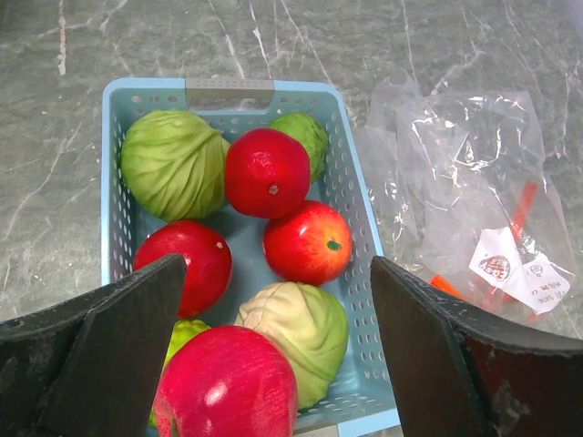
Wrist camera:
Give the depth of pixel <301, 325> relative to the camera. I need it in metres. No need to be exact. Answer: ~0.25 metres
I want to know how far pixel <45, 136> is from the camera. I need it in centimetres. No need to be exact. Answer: ~34 centimetres
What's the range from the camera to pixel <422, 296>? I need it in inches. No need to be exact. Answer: ~4 inches
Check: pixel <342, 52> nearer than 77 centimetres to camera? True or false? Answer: True
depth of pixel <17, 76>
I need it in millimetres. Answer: ~358 millimetres
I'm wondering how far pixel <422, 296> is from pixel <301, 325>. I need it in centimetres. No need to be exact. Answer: ~16 centimetres
